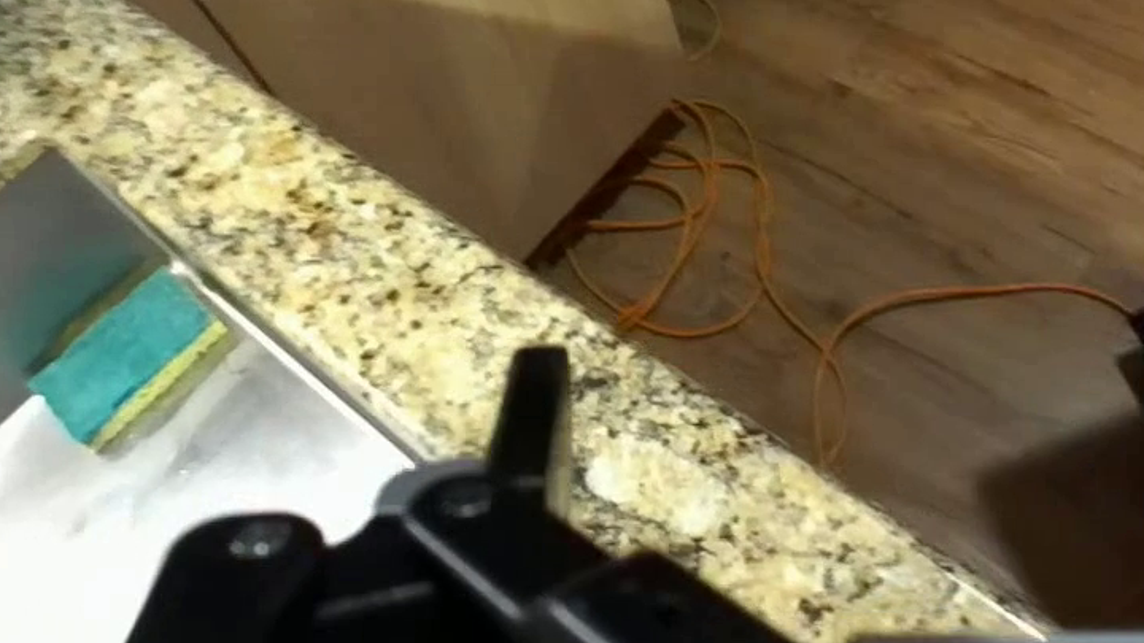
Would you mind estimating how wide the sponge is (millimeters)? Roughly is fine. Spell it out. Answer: one hundred thirteen millimetres
